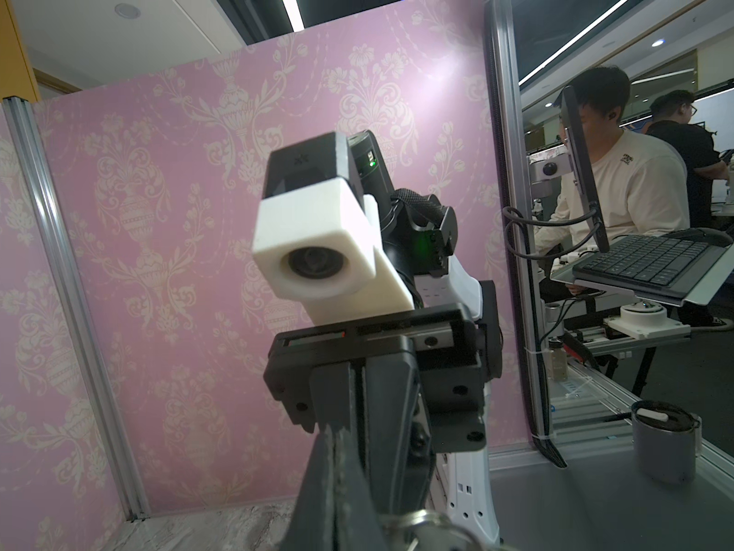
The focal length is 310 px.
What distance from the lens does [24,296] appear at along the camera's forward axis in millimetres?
566

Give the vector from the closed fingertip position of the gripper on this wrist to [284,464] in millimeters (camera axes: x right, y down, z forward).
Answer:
(-199, 394, 672)

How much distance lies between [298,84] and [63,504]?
0.959 meters

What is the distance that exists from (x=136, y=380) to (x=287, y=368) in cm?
81.2

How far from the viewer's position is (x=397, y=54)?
626 mm

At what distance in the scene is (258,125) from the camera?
635 mm

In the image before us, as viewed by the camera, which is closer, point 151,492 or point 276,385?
point 276,385

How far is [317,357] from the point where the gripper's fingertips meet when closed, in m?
0.053

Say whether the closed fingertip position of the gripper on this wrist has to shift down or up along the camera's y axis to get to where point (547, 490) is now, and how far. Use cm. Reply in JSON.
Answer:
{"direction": "down", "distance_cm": 34.4}

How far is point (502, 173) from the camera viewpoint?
2.185 feet

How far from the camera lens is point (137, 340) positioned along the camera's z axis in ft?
2.296

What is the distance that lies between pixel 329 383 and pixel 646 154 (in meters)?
1.408

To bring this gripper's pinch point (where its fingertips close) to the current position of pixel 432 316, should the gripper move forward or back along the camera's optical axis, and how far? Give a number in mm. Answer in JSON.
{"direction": "forward", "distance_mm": 59}

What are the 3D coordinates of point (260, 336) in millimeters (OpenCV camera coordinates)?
(-255, 134, 712)

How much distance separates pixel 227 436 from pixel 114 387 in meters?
0.305

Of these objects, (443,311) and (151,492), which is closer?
(443,311)

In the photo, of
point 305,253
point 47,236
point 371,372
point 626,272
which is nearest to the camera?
point 305,253

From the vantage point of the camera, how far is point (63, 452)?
1.974ft

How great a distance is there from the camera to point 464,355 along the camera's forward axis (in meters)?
0.155

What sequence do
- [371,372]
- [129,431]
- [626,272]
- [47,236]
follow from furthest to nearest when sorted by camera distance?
[129,431] → [47,236] → [626,272] → [371,372]

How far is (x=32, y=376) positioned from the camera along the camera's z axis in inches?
22.14

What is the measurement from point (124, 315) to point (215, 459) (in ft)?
1.336

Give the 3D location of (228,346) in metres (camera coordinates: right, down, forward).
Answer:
(-0.334, 0.159, 0.713)

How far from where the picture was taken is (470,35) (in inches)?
24.65

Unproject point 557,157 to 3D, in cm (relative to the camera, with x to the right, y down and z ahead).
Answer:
(35.2, -20.7, 61.6)

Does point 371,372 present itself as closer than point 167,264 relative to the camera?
Yes

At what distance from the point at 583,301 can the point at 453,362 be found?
2.231ft
